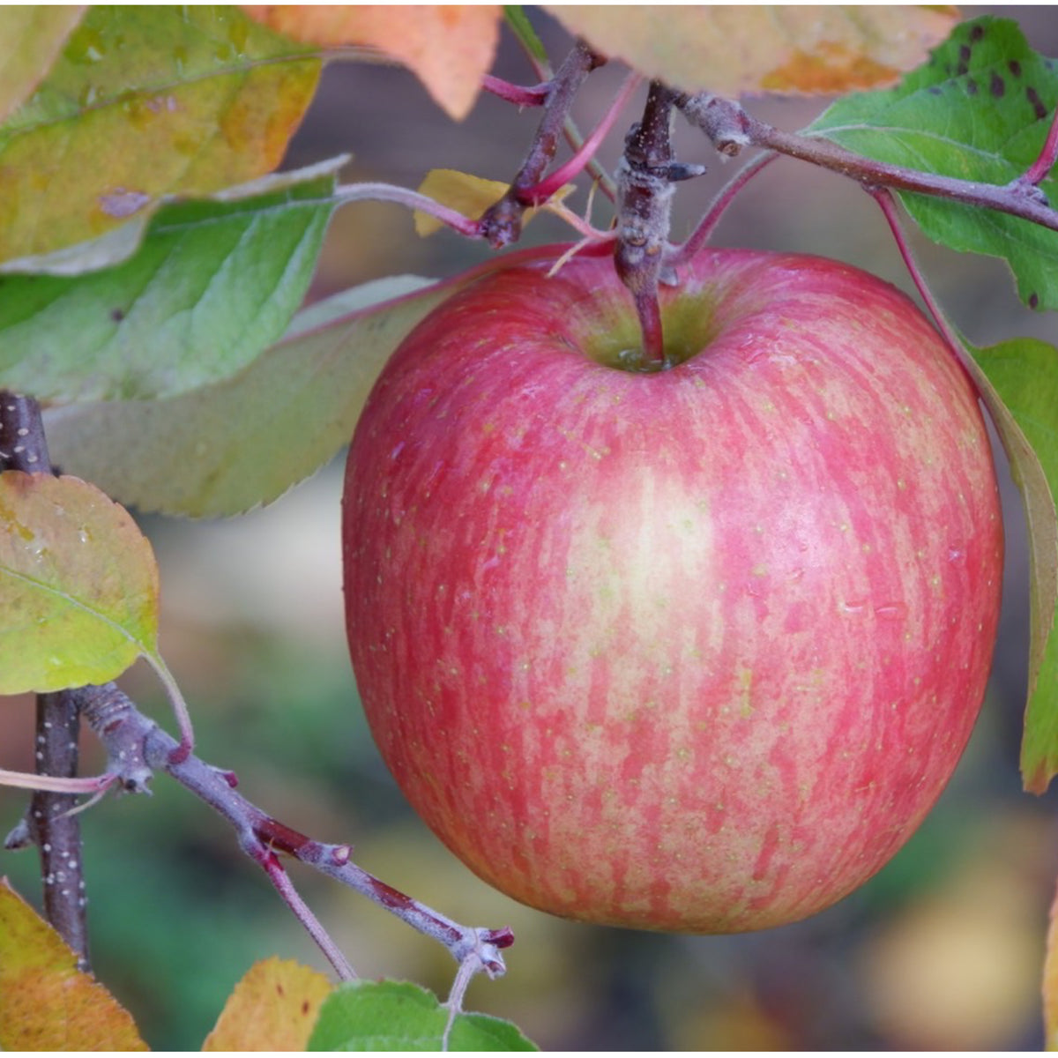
how far is it the curled dry leaf at (x=467, y=197) to the green leaf at (x=256, y=407) -> The actual distance between the curled dry leaf at (x=467, y=197) and the green leaf at (x=256, y=407) is close to 4.8 cm.
Depth reading at the green leaf at (x=256, y=407)? -> From the lens, the green leaf at (x=256, y=407) is about 30.7 cm away.
From this vantage point, how far off is the surface at (x=526, y=609)? -> The camera sees the surface at (x=526, y=609) at a depth of 25.6 cm.
Calculate the distance from the surface at (x=526, y=609) to the apple at (x=671, y=583). -> A string stretched from the surface at (x=526, y=609) to the apple at (x=671, y=583) would measure 1.7 cm.
camera to the surface at (x=464, y=36) longer than camera to the apple at (x=671, y=583)? -> no
How far does the surface at (x=464, y=36) sit from the surface at (x=614, y=814)? -> In the real scene, the surface at (x=614, y=814) and the surface at (x=464, y=36) are separated by 10.8 cm, point to point.
